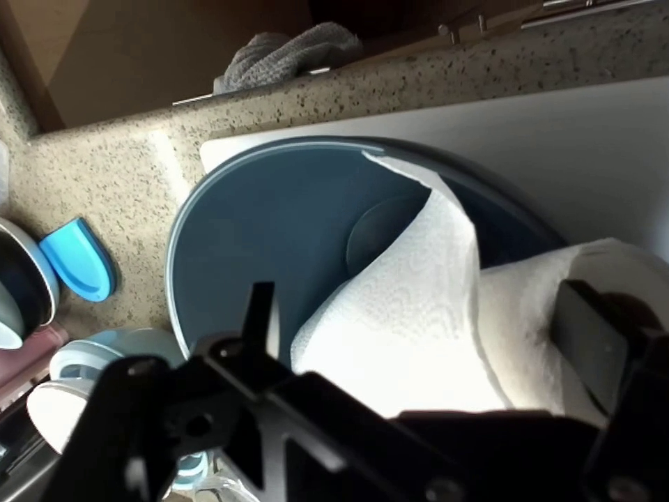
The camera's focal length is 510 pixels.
Which is the more faraway one, pixel [317, 31] or the bowl at pixel [265, 222]? Tell me briefly.
Pixel [317, 31], by depth.
How far away does pixel [457, 74] sit from the point where this was shot? Tell me briefly.
Close to 0.325 meters.
Check whether the distance from the camera to pixel [86, 249] exceeds 1.4 meters.
No.
